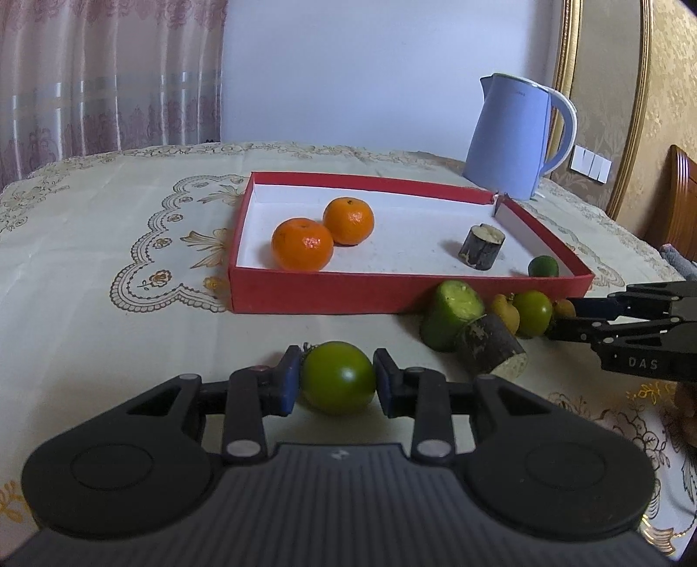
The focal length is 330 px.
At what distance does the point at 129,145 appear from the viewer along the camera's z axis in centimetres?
75.7

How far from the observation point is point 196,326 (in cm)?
17.9

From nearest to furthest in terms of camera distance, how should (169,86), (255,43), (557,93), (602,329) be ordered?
(602,329) < (557,93) < (169,86) < (255,43)

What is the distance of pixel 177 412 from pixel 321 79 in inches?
47.66

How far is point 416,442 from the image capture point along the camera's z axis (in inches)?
2.51

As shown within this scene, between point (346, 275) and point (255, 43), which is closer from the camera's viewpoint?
point (346, 275)

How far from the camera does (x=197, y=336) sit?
0.173 m

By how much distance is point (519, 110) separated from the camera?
0.456 metres

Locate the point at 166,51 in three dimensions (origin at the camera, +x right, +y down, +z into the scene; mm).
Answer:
(-592, -773, 794)

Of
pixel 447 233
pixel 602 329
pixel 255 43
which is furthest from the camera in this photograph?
pixel 255 43

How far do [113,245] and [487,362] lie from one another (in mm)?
299

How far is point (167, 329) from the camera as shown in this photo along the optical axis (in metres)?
0.172

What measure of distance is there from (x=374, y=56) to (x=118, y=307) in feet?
3.713

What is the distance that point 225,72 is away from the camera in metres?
1.045

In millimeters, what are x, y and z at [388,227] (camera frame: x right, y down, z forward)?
(49, -51, 321)

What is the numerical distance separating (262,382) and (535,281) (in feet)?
0.678

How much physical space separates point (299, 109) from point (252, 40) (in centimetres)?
35.2

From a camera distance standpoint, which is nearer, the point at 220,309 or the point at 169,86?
the point at 220,309

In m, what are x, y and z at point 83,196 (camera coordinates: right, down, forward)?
(-0.334, -0.105, 0.316)

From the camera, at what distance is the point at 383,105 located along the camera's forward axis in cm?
104.2

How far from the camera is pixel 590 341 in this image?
16.8 cm

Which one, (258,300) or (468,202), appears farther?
(468,202)

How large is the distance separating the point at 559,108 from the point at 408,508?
66.3 centimetres
